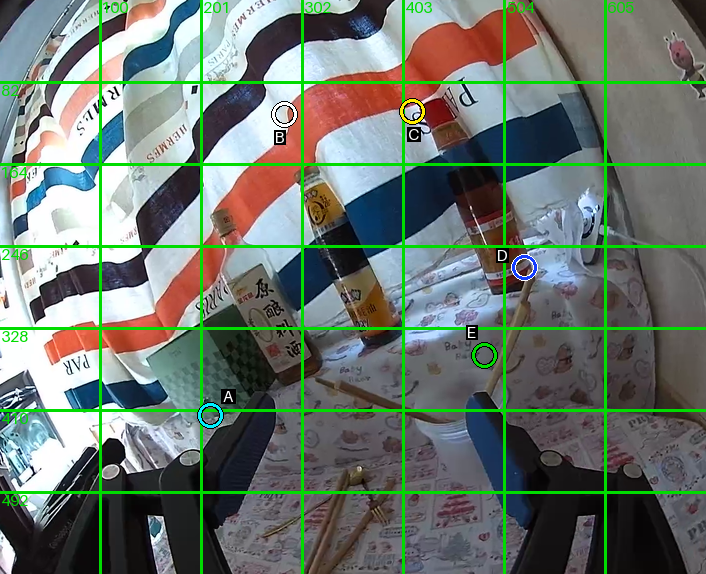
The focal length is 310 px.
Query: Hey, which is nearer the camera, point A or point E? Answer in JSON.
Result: {"estimate": "point E"}
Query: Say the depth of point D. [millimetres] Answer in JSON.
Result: {"estimate_mm": 332}
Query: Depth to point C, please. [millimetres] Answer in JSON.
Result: {"estimate_mm": 356}
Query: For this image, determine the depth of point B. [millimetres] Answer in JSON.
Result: {"estimate_mm": 336}
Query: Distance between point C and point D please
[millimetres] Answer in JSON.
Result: {"estimate_mm": 248}
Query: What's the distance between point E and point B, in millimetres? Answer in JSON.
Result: {"estimate_mm": 377}
